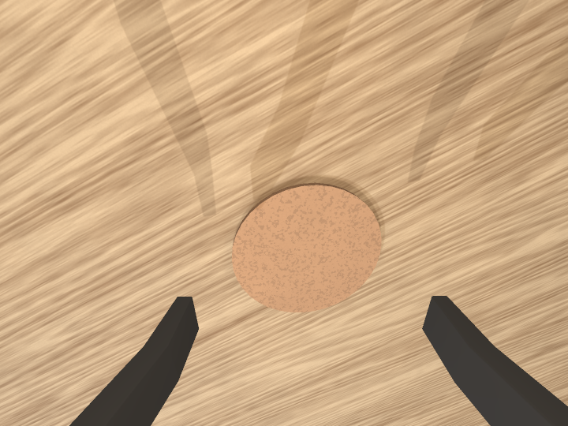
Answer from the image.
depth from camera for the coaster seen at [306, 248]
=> About 0.151m
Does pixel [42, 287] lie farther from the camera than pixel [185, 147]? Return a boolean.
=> True
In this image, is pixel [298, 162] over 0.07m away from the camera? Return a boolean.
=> True
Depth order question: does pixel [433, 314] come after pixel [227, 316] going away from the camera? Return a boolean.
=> False
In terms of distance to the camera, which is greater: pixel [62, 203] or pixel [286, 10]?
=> Pixel [62, 203]
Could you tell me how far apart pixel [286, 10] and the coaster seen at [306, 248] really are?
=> About 0.118m
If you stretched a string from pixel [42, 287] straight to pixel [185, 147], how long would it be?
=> About 0.124m
